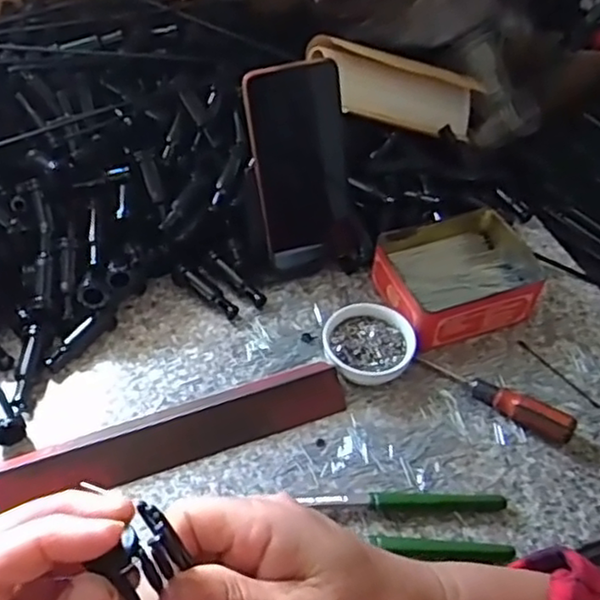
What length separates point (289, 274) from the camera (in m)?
0.62

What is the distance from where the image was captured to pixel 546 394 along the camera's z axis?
0.54m

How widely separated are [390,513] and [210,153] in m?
0.36

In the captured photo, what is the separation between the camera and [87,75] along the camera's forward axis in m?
0.61

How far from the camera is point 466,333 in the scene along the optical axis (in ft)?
1.86

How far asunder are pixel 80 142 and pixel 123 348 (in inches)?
7.39

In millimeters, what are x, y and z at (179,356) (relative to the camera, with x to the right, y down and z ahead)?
(-100, 48, 559)

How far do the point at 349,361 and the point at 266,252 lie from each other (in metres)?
0.13

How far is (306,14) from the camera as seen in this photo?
741mm

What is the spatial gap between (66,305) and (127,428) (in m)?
0.13

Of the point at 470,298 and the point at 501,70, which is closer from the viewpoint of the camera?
the point at 470,298

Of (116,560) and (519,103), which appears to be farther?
(519,103)

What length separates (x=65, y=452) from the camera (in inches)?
18.79

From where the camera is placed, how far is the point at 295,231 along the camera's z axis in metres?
0.62

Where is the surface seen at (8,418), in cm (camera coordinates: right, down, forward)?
(-21.4, 8.7, 49.2)

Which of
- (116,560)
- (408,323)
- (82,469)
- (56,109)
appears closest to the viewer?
(116,560)

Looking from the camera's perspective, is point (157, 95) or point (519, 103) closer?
point (157, 95)

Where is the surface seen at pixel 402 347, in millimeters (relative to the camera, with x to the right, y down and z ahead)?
(83, 39, 548)

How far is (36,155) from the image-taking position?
58.1 cm

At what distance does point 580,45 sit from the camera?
732mm

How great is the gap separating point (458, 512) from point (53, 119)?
480mm

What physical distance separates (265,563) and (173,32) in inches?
20.69

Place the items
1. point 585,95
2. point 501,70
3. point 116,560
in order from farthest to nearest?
point 501,70 → point 585,95 → point 116,560
